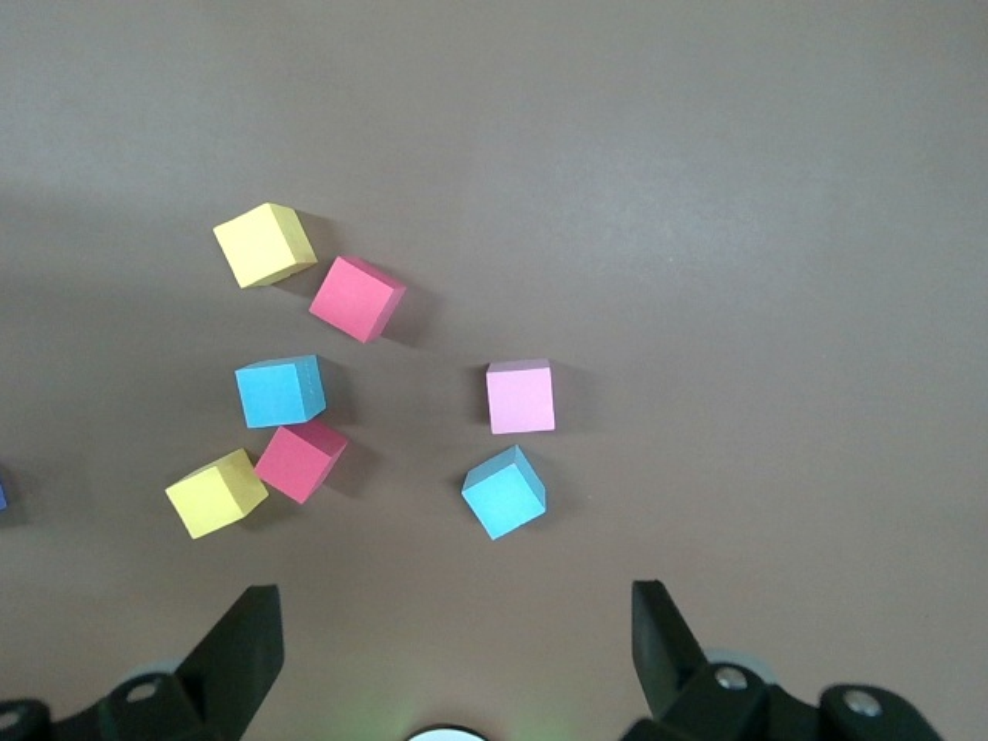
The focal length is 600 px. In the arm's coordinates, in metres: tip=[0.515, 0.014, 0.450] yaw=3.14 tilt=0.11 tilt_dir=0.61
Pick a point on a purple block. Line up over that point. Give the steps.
Purple block: pixel (519, 385)
Going straight down, the gripper lands at: (521, 352)
Offset right in the picture ≈ 0.001 m
Offset up in the picture ≈ -0.021 m
Picture right, in the arm's axes = (cos(yaw), sin(yaw)) = (cos(3.14), sin(3.14)) = (-1.000, 0.002)
Picture up, in the arm's axes = (-sin(yaw), cos(yaw)) = (-0.002, -1.000)
Move = offset right × picture right + offset up × picture up = 0.001 × (-1.000, 0.002) + (-0.021) × (-0.002, -1.000) = (-0.001, 0.021) m
Goal = tip + move = (0.515, 0.014) + (-0.001, 0.021) = (0.514, 0.035) m
Distance to move = √((-0.001)² + 0.021²) = 0.021 m
Lined up before moving (within 0.02 m)? 0.021 ≥ 0.02, so no
